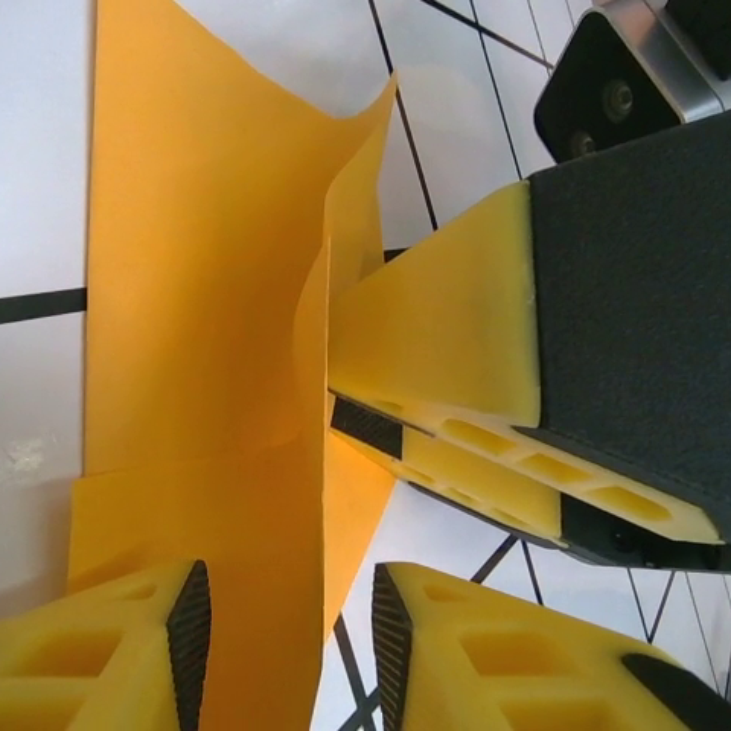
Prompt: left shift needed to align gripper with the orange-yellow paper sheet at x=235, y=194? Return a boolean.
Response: True

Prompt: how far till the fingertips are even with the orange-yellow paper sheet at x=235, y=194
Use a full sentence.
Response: Along the gripper's pointing direction, the orange-yellow paper sheet at x=235, y=194 lies ahead of the fingertips by 0.068 m.

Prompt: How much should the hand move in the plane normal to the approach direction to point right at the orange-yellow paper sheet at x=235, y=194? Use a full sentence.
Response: In the end effector's frame, pointing the fingers straight at the orange-yellow paper sheet at x=235, y=194 calls for a shift of 0.012 m to the left and 0.048 m up.

